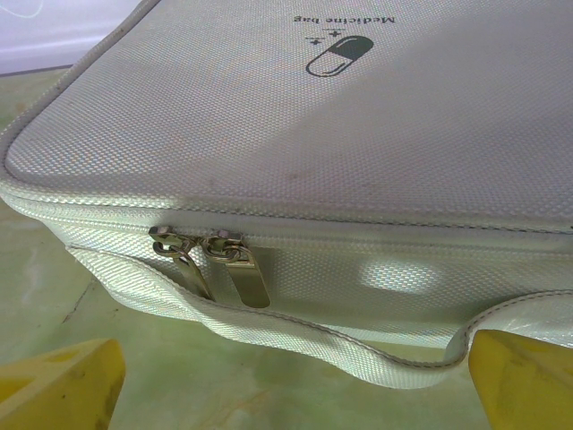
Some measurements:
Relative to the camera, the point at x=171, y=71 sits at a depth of 0.152 m.
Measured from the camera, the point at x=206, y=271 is 0.113 m away.
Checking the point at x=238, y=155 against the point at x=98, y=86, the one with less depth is the point at x=238, y=155.
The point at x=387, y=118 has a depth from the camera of 0.120 m.
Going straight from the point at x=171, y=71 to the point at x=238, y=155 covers 0.069 m.
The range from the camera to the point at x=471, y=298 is 0.106 m.
